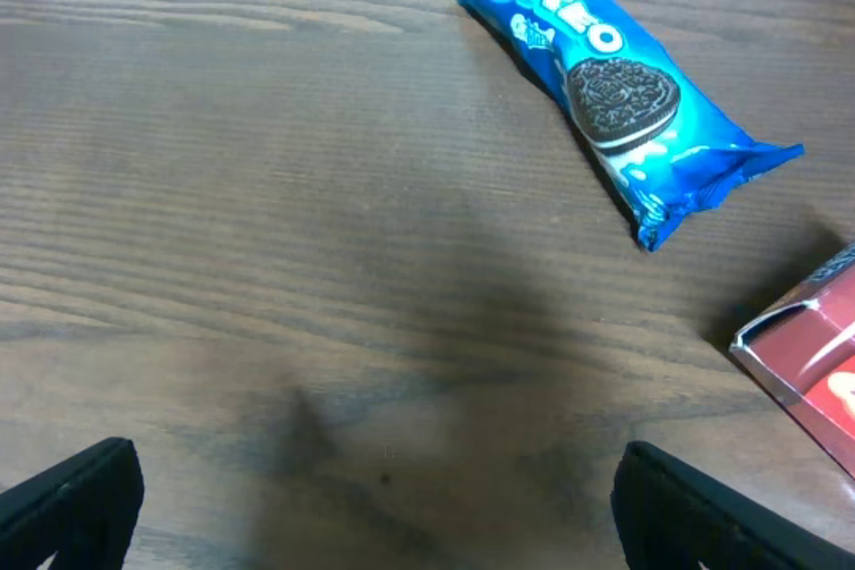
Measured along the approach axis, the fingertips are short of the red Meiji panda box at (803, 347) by 5.3 centimeters.
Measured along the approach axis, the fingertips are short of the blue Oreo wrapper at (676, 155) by 11.3 centimeters.
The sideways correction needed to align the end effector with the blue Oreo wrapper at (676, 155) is 10.9 centimeters to the right.
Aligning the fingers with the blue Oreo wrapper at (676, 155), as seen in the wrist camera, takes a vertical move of 3.4 centimeters up.
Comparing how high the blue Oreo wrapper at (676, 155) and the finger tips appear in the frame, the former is higher.
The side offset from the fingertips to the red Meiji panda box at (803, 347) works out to 12.4 centimeters to the right.
